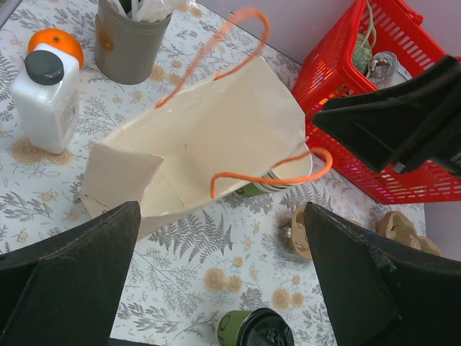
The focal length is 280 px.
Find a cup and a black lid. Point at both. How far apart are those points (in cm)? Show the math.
Cup: pixel (128, 43), depth ≈ 43.0 cm
Black lid: pixel (44, 65), depth ≈ 29.6 cm
Gap in the image plane ≈ 9.6 cm
Depth gap = 43.0 - 29.6 = 13.4 cm
Straight-line distance = √(gap in the image plane² + depth gap²) = √(9.6² + 13.4²) = 16.5 cm
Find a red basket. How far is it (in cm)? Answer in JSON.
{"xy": [328, 76], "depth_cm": 50.6}
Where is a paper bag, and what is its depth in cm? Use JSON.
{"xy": [238, 122], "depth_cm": 35.8}
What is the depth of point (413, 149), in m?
0.24
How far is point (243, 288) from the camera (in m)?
0.52
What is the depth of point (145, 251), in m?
0.46
